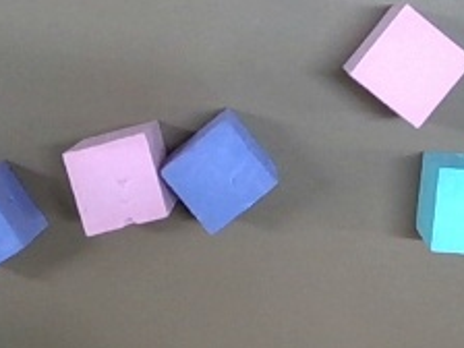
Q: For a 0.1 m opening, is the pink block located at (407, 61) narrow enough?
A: Yes
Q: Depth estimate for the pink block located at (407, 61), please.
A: 53.0 cm
